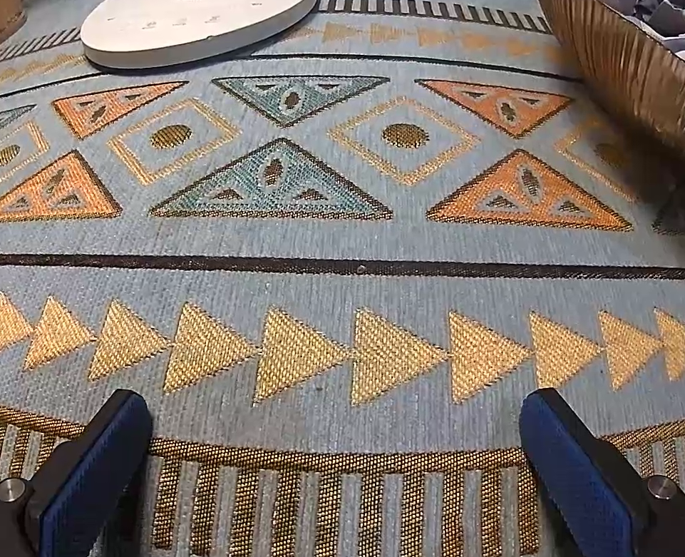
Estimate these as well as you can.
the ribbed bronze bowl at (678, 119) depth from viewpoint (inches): 4
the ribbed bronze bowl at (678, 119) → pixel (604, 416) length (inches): 4
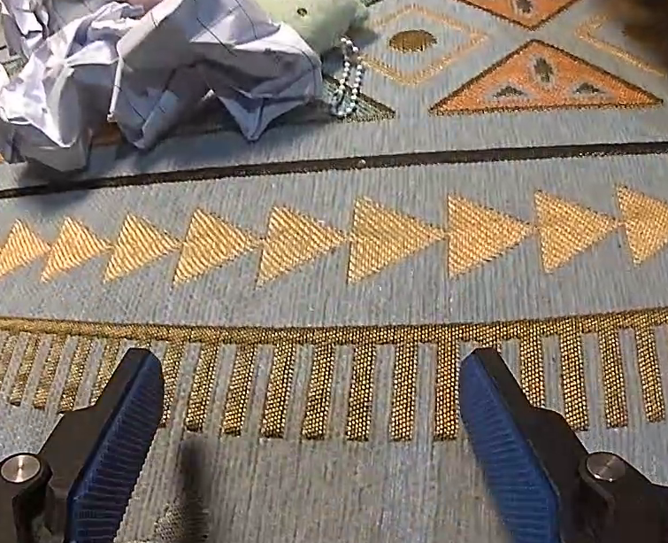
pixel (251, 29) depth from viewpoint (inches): 6
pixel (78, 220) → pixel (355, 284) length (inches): 4
